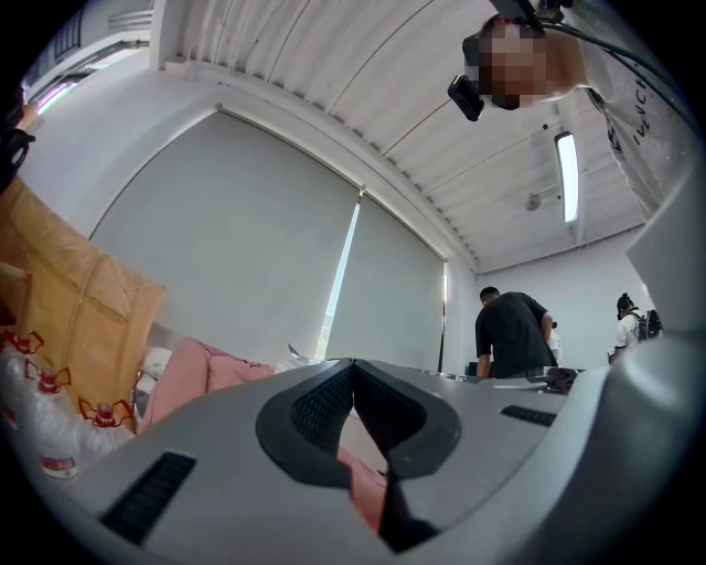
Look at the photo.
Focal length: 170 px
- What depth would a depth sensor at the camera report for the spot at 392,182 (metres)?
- ~1.65 m
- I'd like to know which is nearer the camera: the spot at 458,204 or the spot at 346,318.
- The spot at 346,318
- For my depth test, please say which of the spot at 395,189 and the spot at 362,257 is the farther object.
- The spot at 395,189
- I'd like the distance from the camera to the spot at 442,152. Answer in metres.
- ~1.35 m
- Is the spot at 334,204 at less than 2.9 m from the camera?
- Yes
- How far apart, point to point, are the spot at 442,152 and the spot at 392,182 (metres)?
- ~0.64 m
